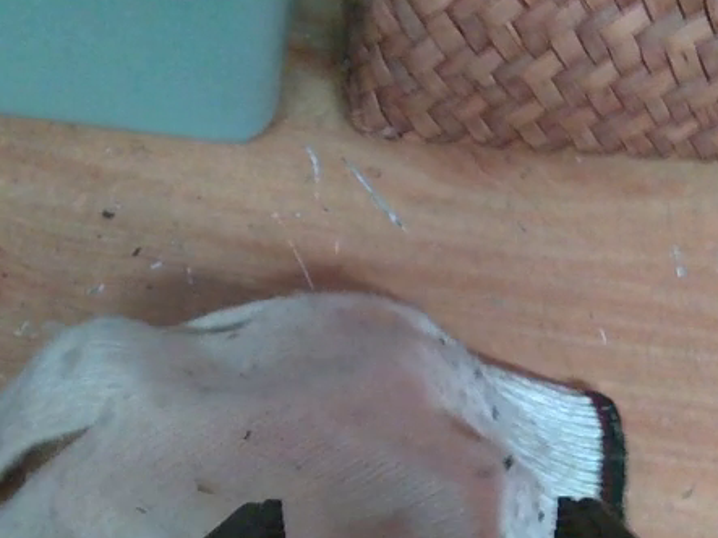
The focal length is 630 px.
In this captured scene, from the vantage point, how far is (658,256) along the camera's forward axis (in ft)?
0.723

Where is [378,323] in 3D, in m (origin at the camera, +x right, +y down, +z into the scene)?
(0.005, 0.014, 0.160)

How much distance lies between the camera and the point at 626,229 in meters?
0.224

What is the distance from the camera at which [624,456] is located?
18.2cm

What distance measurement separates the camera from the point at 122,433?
5.29 inches

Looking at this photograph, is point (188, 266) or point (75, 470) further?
point (188, 266)

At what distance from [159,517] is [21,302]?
91mm

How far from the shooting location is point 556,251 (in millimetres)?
216

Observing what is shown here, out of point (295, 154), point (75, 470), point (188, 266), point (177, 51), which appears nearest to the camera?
point (75, 470)

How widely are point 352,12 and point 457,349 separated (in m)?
0.111

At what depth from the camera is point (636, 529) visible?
0.566 feet

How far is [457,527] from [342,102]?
0.525 ft

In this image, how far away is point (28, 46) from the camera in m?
0.177

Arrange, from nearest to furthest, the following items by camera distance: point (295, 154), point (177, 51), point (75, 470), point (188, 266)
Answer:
point (75, 470) → point (177, 51) → point (188, 266) → point (295, 154)

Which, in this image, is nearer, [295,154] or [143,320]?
[143,320]

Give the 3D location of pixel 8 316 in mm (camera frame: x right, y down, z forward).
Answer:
(-98, 14, 184)

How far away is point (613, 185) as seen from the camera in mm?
234

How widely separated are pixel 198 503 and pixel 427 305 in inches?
3.83

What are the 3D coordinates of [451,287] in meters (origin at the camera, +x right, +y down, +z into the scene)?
(0.030, 0.006, 0.205)

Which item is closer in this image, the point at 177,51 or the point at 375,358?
the point at 375,358

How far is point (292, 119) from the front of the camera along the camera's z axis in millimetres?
231

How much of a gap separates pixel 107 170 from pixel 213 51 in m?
0.063
